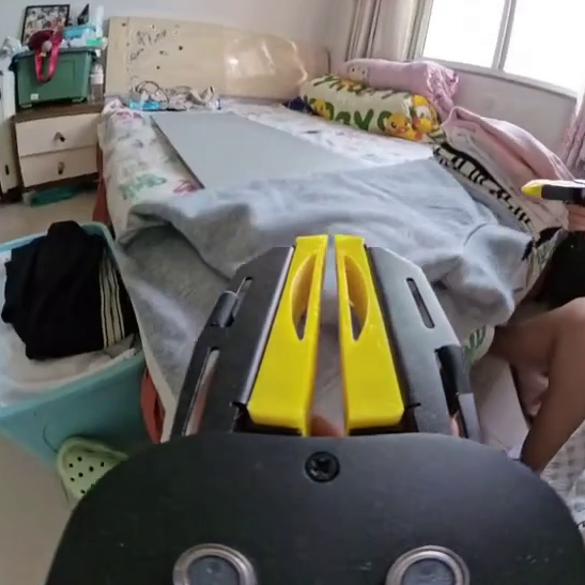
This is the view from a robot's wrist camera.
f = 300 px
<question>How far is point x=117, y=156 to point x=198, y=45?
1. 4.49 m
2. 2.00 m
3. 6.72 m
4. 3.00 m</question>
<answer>4</answer>
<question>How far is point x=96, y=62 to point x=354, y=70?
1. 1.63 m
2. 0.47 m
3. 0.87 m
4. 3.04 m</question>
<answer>4</answer>
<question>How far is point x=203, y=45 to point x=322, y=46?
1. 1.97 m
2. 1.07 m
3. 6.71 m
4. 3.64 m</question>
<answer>1</answer>
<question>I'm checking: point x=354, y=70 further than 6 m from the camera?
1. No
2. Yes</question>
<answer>1</answer>
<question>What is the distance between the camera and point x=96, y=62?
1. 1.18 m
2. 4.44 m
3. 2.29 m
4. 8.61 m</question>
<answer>3</answer>
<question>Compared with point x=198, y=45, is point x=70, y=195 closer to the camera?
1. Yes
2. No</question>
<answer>1</answer>
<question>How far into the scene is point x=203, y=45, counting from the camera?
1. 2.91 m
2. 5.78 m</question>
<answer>1</answer>
